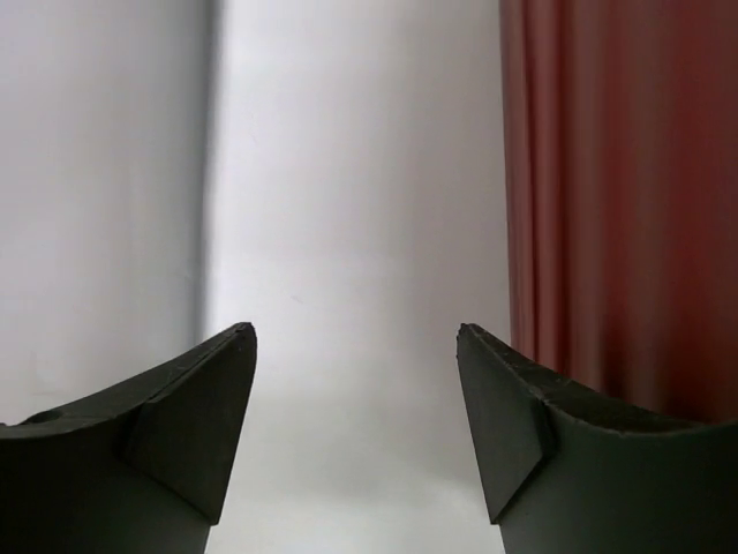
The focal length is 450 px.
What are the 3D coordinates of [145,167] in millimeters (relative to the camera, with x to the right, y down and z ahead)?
(-169, -86, 335)

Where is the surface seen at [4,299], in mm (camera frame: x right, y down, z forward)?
(-281, 12, 340)

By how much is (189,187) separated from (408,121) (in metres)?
0.17

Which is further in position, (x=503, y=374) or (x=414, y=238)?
(x=414, y=238)

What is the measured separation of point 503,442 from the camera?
0.329ft

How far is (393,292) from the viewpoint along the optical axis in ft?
1.03

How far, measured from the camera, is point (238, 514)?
12.87 inches

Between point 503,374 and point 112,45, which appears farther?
point 112,45

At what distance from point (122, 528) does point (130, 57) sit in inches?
14.49

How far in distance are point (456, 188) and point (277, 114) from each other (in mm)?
143

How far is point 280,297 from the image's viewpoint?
0.33 meters

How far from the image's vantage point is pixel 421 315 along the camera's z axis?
1.020 ft

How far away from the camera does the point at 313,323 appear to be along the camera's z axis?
32.3 centimetres

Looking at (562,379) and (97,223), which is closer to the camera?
(562,379)

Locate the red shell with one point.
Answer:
(623, 196)

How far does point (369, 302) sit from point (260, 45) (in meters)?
0.21

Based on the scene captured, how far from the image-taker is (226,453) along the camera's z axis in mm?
122

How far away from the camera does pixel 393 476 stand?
1.018 ft
